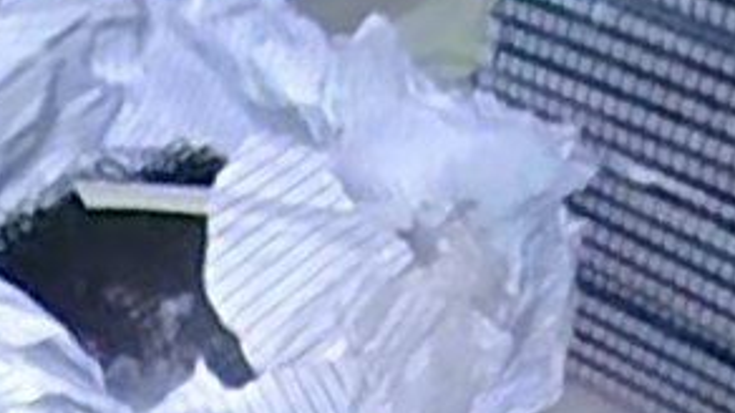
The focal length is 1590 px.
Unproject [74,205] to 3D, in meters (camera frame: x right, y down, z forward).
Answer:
(-0.116, 0.000, 0.634)

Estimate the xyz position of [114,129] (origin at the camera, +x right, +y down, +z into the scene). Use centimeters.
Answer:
(-11.2, -3.4, 71.0)

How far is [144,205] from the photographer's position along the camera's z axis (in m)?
0.642

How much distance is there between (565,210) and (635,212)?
0.027 m

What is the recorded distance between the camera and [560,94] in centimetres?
60.0

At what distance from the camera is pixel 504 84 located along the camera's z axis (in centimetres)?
61.6

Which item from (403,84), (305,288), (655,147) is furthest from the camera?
(403,84)

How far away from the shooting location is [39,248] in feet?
2.049

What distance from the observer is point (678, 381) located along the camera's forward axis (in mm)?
610

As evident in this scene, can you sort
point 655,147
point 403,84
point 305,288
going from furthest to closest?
point 403,84, point 655,147, point 305,288

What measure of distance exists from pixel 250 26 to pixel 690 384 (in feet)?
0.778

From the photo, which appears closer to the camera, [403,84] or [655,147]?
[655,147]

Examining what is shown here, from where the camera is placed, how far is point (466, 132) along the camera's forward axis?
24.70 inches

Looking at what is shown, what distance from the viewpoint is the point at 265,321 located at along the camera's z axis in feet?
1.645

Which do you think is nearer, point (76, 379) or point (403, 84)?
point (76, 379)

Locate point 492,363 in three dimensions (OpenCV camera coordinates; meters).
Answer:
(0.044, 0.055, 0.552)

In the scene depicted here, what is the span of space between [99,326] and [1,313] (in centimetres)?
9.0

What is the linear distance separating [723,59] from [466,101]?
116mm

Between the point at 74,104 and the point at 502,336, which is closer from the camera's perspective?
the point at 502,336

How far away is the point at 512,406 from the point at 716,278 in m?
0.090

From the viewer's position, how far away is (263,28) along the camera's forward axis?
0.678m

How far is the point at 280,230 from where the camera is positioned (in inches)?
20.11

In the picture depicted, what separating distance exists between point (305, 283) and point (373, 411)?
1.89 inches
